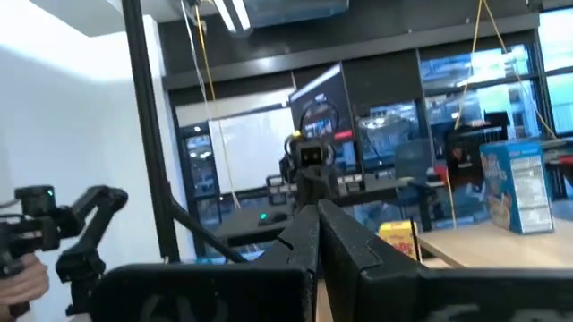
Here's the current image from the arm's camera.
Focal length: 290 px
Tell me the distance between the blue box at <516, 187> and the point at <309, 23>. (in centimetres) 373.2 centimetres
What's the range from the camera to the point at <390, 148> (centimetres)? 355.5 centimetres
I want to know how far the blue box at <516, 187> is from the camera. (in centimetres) 38.2 centimetres
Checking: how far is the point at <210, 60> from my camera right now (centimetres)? 369.3 centimetres
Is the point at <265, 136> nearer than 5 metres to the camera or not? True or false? true
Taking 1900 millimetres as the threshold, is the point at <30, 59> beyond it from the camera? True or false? true
